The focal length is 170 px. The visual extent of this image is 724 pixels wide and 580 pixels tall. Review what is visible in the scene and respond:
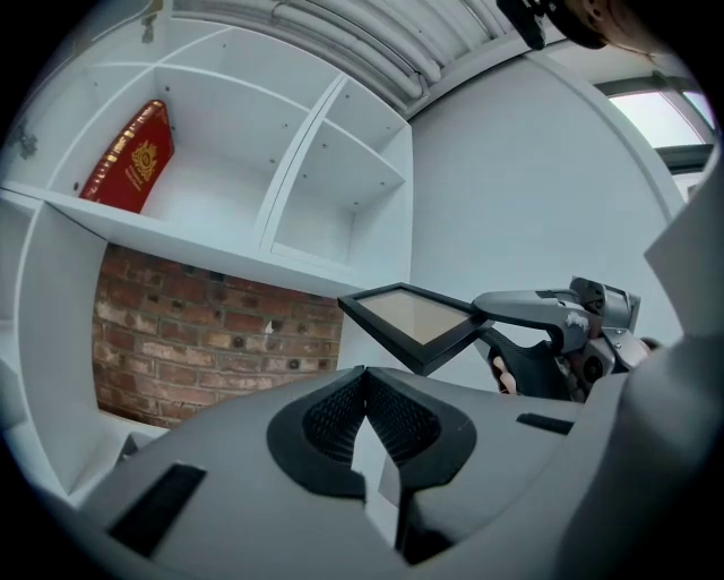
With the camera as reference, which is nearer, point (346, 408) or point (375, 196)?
point (346, 408)

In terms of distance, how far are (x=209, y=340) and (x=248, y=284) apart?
0.625ft

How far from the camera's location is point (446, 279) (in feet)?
2.08

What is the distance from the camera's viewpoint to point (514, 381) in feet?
0.33

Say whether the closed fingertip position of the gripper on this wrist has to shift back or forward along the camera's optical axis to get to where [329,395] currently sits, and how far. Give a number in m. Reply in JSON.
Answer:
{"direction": "back", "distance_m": 0.038}

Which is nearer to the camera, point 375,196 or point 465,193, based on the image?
point 375,196

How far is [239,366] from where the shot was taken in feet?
1.32

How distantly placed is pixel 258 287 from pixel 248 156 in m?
0.38

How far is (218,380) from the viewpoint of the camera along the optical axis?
1.188 ft

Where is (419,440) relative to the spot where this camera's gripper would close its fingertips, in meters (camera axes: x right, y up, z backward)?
(0.017, -0.017, 0.048)

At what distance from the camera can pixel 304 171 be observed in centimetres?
41.5

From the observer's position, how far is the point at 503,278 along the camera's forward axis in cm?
46.2

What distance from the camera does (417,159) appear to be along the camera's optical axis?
35.54 inches

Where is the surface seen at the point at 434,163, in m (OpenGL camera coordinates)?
(0.388, 0.685, -0.783)

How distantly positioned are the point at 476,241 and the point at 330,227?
20.67 inches

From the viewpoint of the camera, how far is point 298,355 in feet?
1.68

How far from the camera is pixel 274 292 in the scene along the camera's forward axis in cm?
48.2

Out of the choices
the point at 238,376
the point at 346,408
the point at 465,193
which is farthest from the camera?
the point at 465,193

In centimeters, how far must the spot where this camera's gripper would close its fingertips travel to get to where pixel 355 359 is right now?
37.9

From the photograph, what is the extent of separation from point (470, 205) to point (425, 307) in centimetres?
65.3

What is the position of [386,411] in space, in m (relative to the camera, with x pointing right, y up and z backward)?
(0.012, -0.069, -0.084)

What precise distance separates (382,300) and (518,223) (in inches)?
23.13

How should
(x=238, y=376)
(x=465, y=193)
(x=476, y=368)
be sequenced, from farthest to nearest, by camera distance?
1. (x=465, y=193)
2. (x=476, y=368)
3. (x=238, y=376)

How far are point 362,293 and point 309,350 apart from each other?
1.346ft

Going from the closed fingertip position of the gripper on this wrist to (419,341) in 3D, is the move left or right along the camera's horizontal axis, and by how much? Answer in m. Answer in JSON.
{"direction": "right", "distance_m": 0.034}

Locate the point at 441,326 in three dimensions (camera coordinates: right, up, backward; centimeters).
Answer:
(6.8, -3.4, -14.2)

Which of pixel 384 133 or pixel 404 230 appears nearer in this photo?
pixel 404 230
